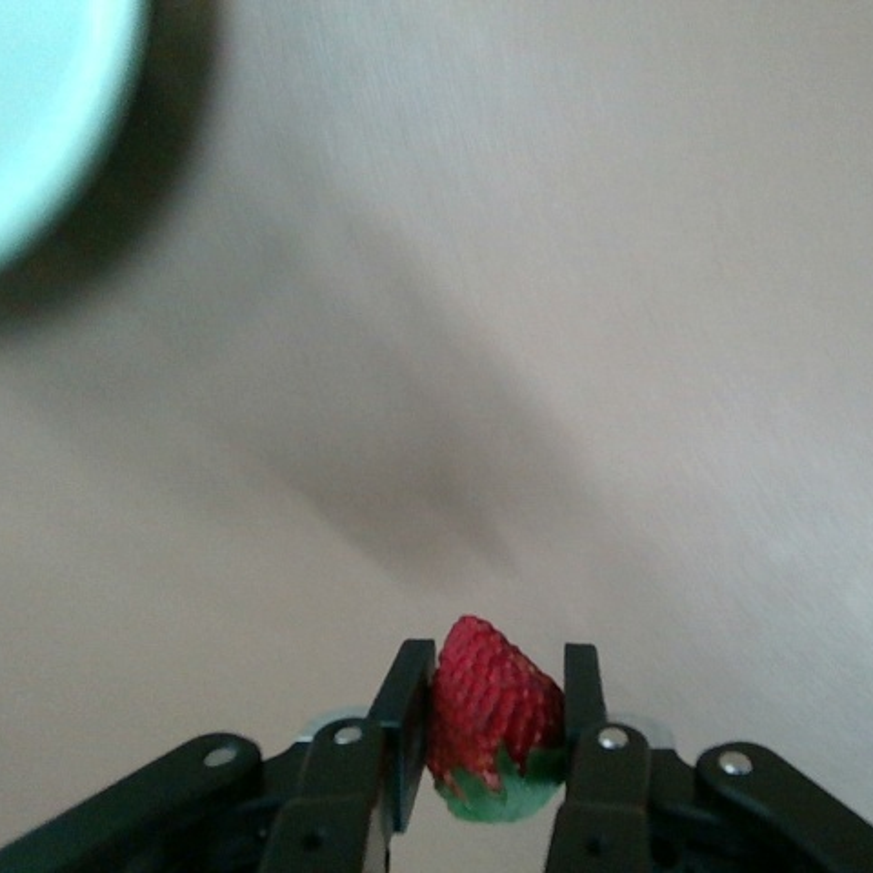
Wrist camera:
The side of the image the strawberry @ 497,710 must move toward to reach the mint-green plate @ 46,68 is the left.
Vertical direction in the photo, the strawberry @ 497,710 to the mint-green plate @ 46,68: up.
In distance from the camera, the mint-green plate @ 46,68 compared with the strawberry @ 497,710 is farther.
